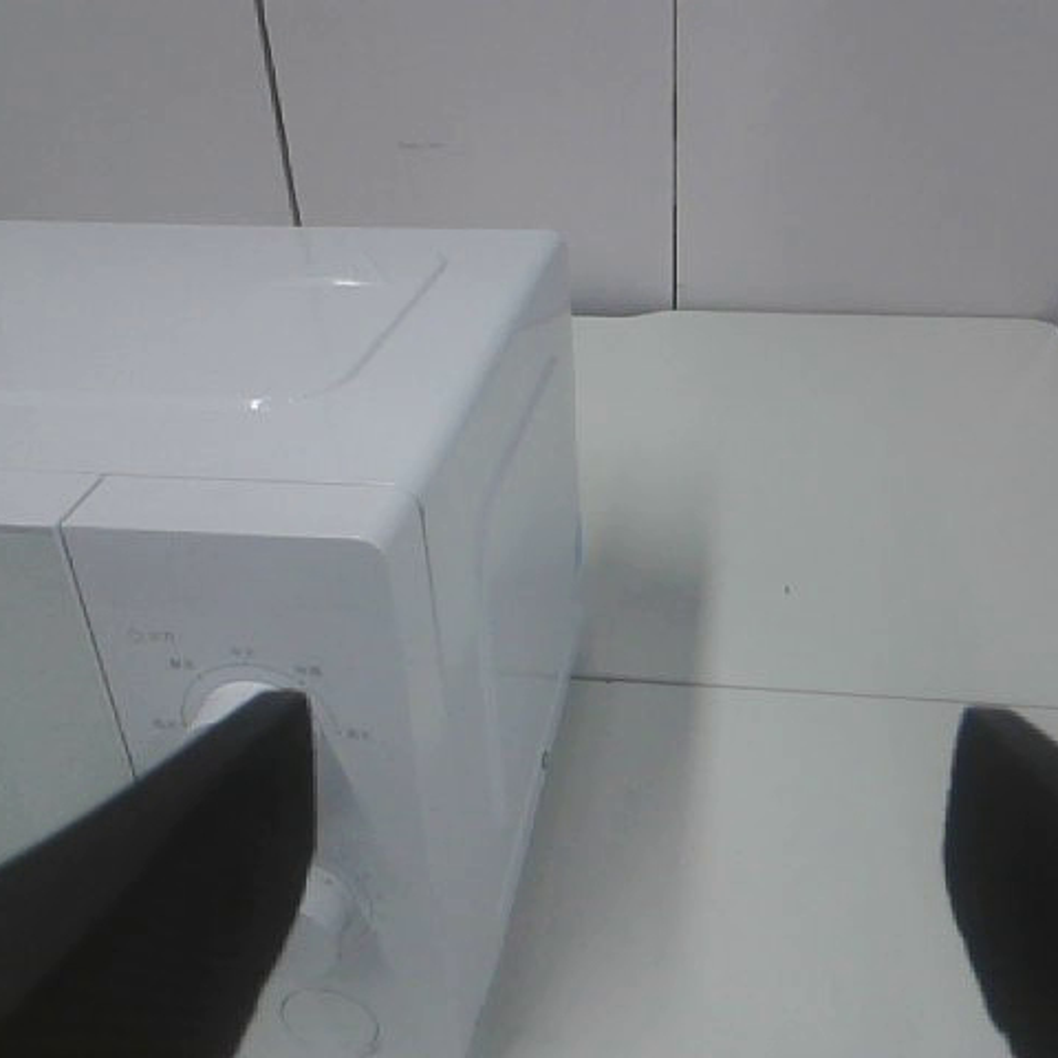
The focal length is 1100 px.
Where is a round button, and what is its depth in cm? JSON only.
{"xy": [329, 1023], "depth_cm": 39.6}
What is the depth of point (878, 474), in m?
0.800
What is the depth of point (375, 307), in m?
0.439
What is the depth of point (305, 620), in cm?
30.9
